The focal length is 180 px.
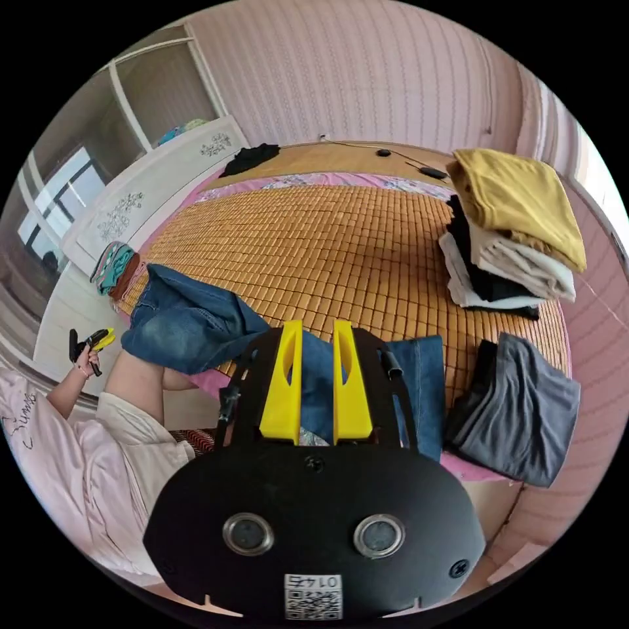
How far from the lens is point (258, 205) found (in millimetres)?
745

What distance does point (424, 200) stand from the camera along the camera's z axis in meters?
0.580

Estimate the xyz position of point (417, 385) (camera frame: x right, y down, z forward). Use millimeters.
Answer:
(193, 123, 308)

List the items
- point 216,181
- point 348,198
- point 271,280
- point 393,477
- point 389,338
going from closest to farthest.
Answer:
point 393,477 → point 389,338 → point 271,280 → point 348,198 → point 216,181

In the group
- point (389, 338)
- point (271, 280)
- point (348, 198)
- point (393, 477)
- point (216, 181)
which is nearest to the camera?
point (393, 477)

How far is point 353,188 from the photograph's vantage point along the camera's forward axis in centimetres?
68.4

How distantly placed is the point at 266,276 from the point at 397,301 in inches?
14.07

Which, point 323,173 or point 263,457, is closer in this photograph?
point 263,457

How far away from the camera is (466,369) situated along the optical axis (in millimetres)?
303

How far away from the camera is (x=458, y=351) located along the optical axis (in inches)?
12.72

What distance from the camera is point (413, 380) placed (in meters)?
0.313

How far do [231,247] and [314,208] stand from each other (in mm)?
354

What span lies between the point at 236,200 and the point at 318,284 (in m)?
0.821

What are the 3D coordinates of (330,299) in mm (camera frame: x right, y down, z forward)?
(35, -50, 438)

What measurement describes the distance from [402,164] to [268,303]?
114.9cm

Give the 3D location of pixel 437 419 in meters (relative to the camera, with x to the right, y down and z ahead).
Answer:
(0.229, 0.186, 0.273)

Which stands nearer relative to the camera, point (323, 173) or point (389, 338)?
point (389, 338)

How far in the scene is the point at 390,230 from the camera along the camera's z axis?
519mm

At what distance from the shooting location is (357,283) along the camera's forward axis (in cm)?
44.8

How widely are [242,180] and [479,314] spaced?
1.494m

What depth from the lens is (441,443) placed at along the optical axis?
0.814ft

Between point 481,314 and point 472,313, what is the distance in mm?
31
